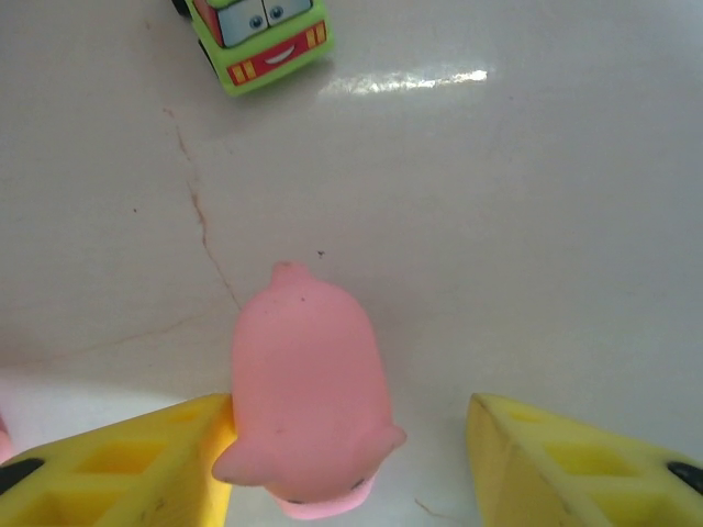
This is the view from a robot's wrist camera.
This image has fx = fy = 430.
(1) For moving the pink pig @ (319, 433) to the little green truck @ (255, 41), state the direction in the image: up or down.
A. up
B. down
Solution: A. up
(2) In terms of width, is the pink pig @ (319, 433) smaller than 4.6 cm?
A. Yes
B. No
Solution: A. Yes
